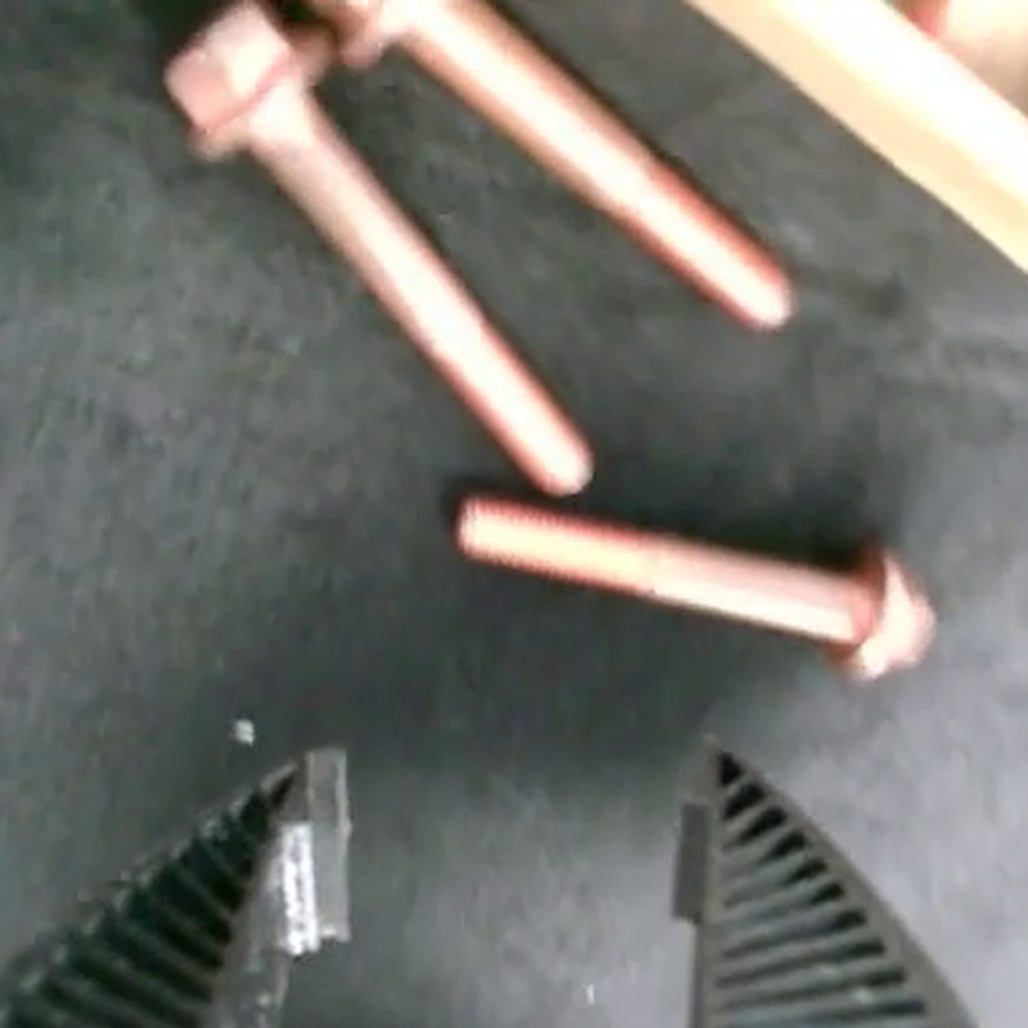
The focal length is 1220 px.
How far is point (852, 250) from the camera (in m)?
0.165
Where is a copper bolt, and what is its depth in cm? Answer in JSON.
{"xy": [873, 615], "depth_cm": 18.0}
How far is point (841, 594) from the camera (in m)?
0.180
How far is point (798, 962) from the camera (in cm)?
10.1
